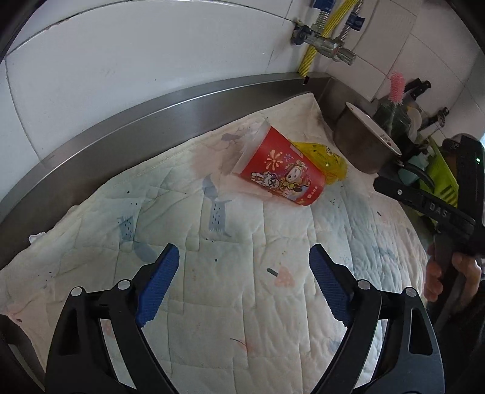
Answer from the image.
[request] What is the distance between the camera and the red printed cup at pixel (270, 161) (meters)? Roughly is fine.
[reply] 0.21
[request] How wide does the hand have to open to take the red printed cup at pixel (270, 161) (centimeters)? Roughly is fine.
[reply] 7
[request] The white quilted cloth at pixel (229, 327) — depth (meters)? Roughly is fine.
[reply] 0.16
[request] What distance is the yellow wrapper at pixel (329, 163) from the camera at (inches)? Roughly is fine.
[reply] 11
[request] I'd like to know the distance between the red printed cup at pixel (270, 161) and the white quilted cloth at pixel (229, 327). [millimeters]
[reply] 191
